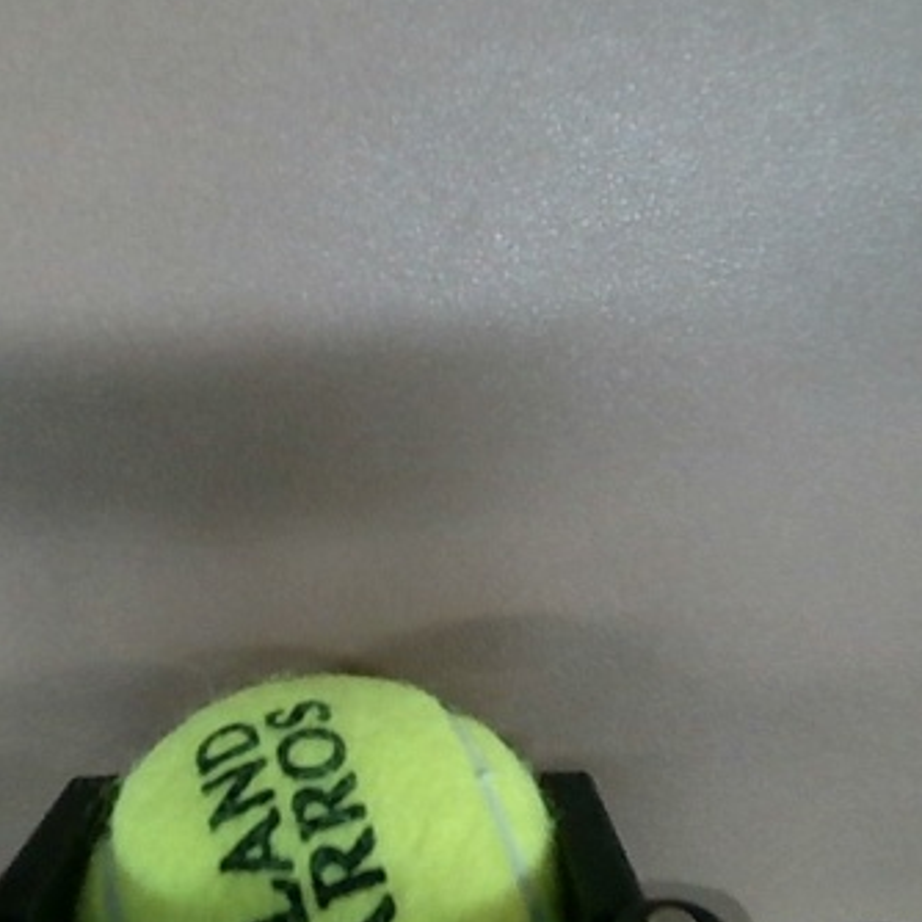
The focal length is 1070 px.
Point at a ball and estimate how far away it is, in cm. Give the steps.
Location: (313, 901)
Opposite edges: (86, 880), (556, 880)
Apparent size = 556 - 86 = 470 px
Real size ≈ 5.5 cm
Distance from the camera = focal length * real size / apparent size = 1070 * 5.5 / 470 = 12.5 cm
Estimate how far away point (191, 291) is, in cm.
16.1
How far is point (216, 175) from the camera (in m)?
0.160
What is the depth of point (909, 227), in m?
0.160
